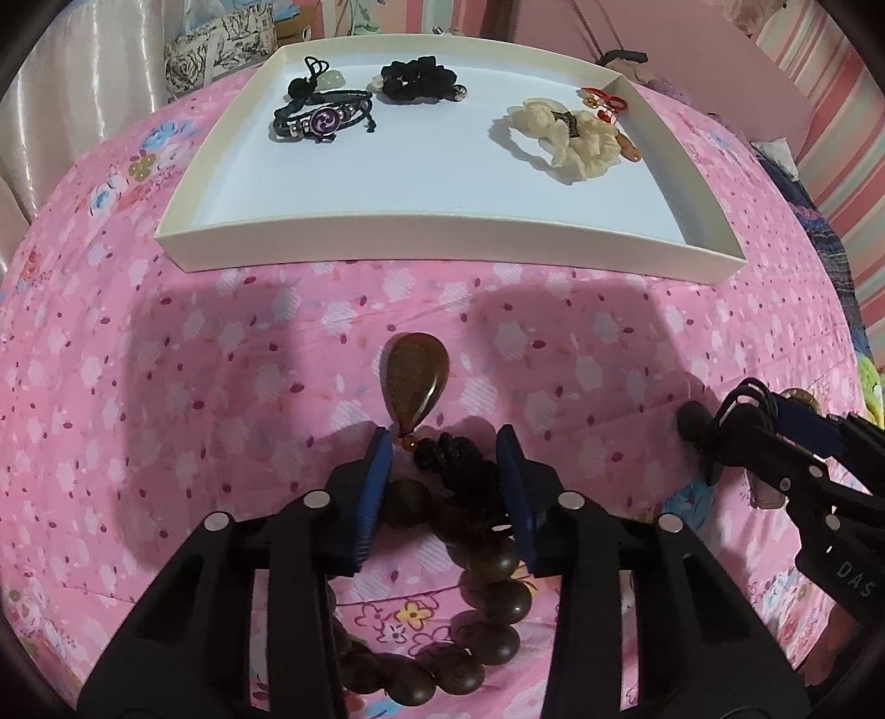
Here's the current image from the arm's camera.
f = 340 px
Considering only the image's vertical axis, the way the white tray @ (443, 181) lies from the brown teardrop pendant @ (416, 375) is up.
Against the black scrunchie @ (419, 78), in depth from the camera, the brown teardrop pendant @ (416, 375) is closer.
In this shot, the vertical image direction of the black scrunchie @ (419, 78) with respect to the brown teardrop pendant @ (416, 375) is up.
